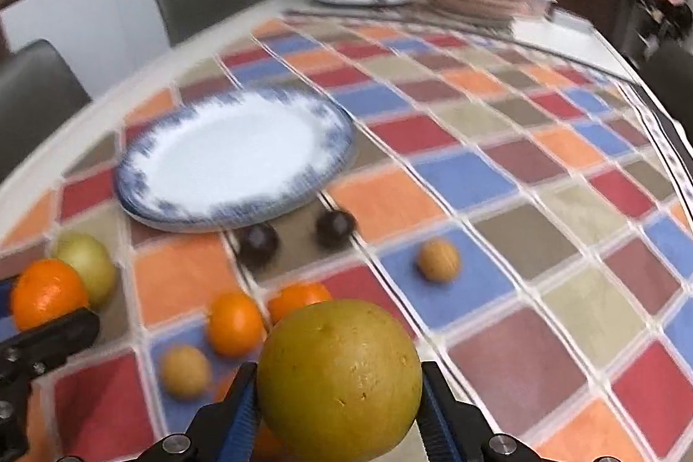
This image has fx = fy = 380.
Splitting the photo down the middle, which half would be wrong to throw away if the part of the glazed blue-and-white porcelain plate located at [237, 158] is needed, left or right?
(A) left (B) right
A
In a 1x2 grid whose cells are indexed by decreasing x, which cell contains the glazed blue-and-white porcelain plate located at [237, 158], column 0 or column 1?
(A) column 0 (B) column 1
B
